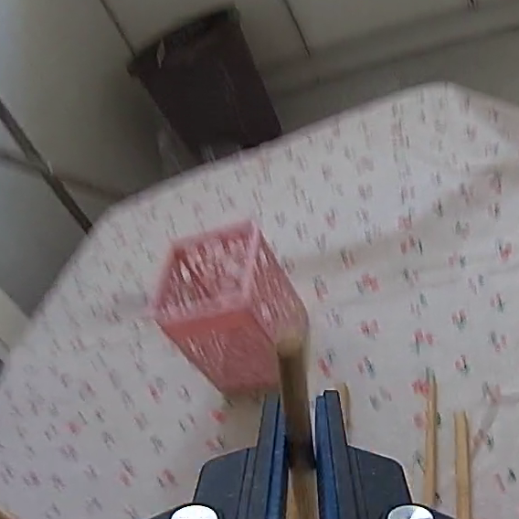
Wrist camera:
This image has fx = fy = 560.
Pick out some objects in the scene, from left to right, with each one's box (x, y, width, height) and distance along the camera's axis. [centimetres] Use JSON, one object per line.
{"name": "black trash bin", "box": [129, 7, 152, 154], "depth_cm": 101.5}
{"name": "pink plastic basket", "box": [153, 221, 155, 173], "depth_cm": 40.9}

